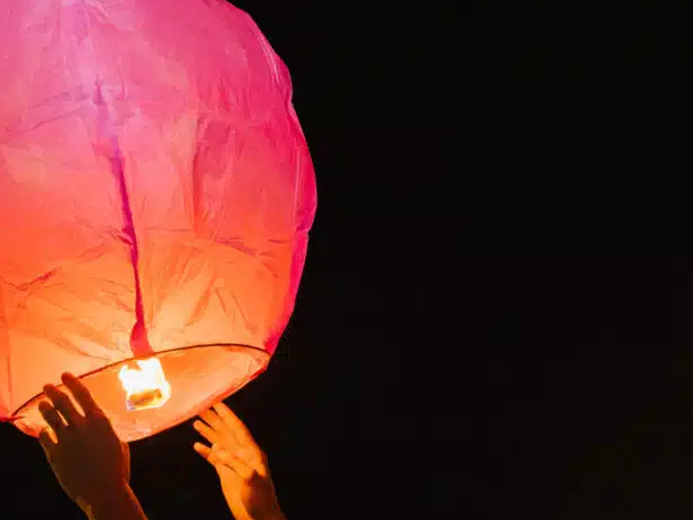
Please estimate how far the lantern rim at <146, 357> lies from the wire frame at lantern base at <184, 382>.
1 foot
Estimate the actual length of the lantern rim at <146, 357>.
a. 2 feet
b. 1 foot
b
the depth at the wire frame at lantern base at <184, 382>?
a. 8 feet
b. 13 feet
a
